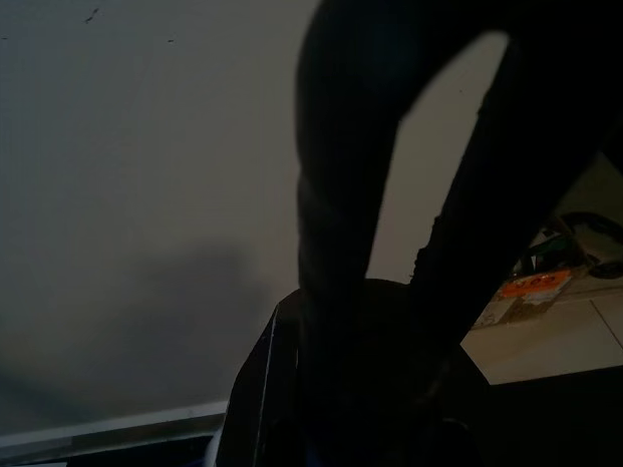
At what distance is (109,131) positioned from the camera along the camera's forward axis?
0.238 metres

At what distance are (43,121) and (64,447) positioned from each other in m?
0.505

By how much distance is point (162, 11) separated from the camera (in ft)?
0.644

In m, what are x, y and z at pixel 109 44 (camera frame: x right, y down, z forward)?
(-0.102, -0.096, 0.204)

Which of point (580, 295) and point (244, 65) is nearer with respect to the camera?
point (244, 65)

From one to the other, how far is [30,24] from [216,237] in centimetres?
17.0

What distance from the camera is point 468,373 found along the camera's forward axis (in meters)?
0.071

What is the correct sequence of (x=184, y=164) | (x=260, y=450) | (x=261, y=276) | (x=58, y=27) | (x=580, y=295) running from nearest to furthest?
(x=260, y=450) → (x=58, y=27) → (x=184, y=164) → (x=261, y=276) → (x=580, y=295)

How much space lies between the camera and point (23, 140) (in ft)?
0.766

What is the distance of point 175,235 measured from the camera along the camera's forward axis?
306 millimetres

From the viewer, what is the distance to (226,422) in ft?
0.215

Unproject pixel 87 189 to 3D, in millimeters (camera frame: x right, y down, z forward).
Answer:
(-147, -29, 266)

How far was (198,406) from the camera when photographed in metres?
0.535

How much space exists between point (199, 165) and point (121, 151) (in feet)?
0.153

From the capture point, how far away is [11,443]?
516 mm

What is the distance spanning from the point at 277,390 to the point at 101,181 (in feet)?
0.795

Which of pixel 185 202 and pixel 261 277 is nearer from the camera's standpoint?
pixel 185 202

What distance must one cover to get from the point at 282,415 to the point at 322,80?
5.0 centimetres

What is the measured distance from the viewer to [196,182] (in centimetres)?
27.5

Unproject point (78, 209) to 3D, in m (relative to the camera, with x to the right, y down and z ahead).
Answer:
(-0.159, -0.016, 0.276)

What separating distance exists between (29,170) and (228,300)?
18.8cm

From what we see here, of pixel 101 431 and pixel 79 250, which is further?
pixel 101 431

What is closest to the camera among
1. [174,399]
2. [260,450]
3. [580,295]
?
[260,450]
